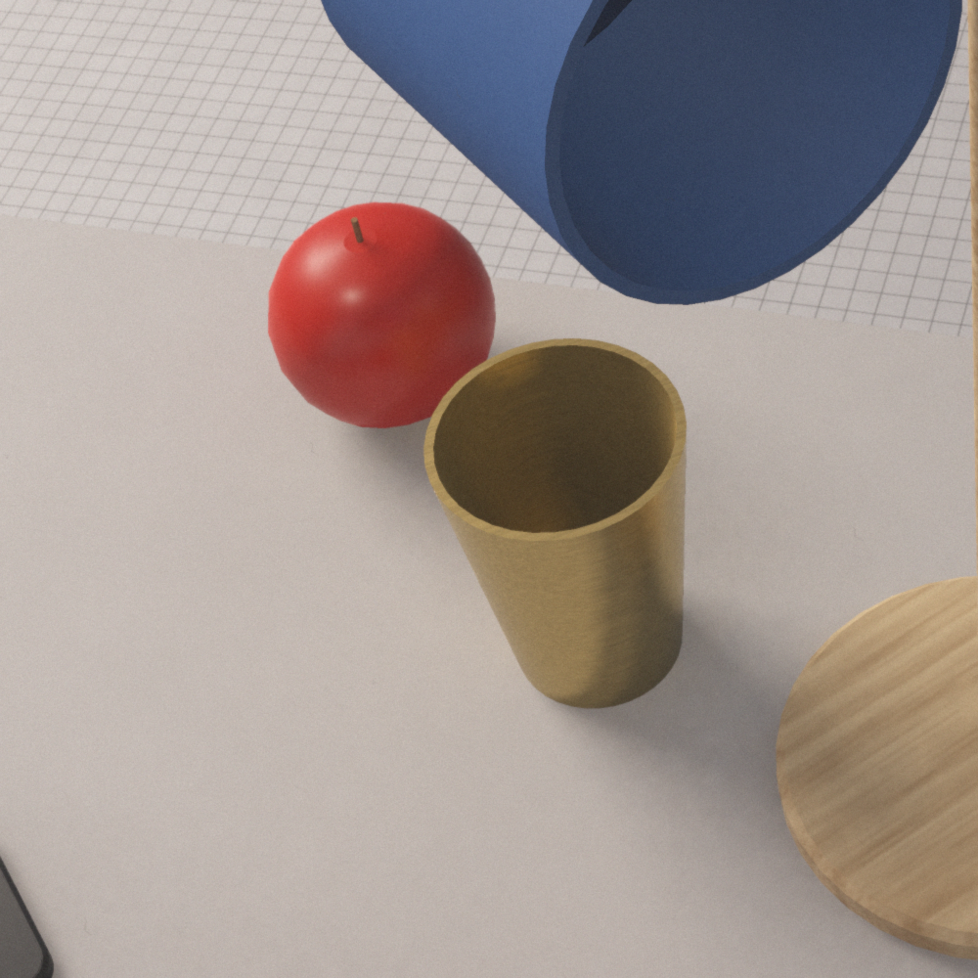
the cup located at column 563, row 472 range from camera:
79.5 centimeters
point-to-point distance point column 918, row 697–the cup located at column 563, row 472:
13.7 centimeters
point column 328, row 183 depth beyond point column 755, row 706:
145.4 centimeters
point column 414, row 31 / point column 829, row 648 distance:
38.4 centimeters
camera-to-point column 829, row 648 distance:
78.0 centimeters
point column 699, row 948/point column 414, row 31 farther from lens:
point column 699, row 948
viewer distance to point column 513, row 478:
78.8 centimeters
